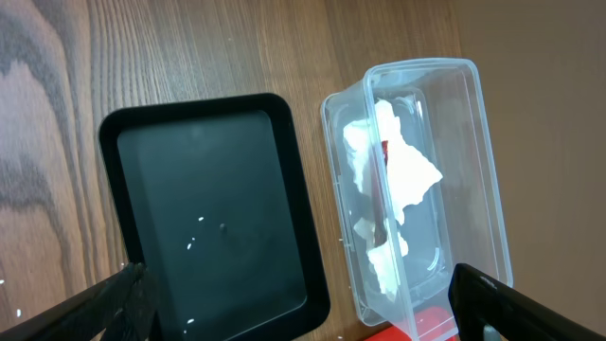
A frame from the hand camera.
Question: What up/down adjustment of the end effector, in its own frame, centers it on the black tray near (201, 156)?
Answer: down 6.3 centimeters

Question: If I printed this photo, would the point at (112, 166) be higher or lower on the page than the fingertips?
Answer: higher

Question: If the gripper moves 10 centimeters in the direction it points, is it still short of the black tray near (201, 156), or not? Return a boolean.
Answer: true

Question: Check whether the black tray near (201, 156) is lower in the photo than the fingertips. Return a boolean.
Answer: false

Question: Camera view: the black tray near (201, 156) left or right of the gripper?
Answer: left

